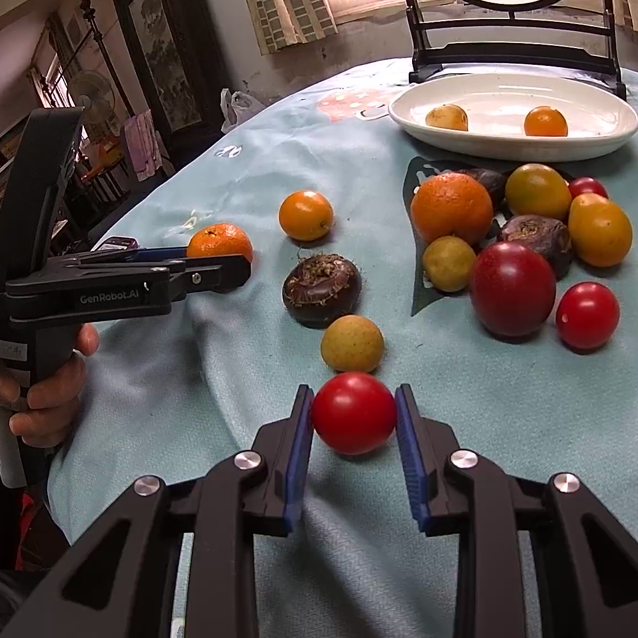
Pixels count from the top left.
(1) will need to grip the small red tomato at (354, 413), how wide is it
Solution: 2.8 centimetres.
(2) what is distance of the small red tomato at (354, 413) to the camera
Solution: 10.7 centimetres.
